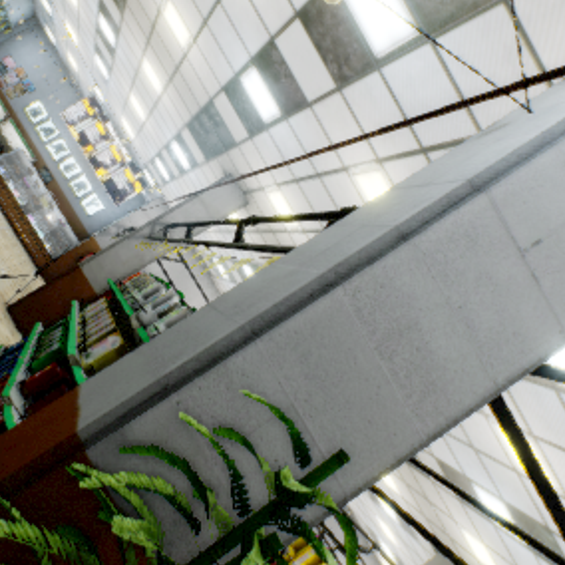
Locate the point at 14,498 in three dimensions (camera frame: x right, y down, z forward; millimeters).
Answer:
(-803, 639, 1863)

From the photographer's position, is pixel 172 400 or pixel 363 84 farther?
pixel 363 84

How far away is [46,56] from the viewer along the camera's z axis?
990 inches

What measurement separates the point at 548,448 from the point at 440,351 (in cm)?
609

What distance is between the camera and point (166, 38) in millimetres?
10952

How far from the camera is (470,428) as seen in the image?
9.35m

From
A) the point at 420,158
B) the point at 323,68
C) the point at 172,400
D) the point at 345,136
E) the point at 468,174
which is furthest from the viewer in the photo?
the point at 345,136

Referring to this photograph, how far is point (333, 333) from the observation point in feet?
7.02

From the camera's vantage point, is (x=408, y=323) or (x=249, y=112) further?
(x=249, y=112)

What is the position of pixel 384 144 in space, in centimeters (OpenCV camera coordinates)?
(102, -145, 667)

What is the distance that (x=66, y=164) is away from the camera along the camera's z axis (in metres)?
25.8

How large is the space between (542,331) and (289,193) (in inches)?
312

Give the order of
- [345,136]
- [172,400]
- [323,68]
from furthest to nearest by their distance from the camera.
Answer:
[345,136] > [323,68] > [172,400]

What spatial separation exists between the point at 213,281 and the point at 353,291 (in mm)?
20471

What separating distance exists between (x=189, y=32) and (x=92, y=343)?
20.3 feet

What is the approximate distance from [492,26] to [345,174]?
11.5 ft

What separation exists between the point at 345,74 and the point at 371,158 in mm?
1017

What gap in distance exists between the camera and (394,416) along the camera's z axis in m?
2.23

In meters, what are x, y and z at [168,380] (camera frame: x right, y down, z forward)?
(-0.37, 0.31, 2.03)

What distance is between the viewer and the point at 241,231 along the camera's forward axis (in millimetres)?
6039

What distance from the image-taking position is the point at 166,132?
50.5 feet

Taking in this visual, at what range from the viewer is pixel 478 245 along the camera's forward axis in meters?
2.28

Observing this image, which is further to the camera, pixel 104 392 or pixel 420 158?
pixel 420 158
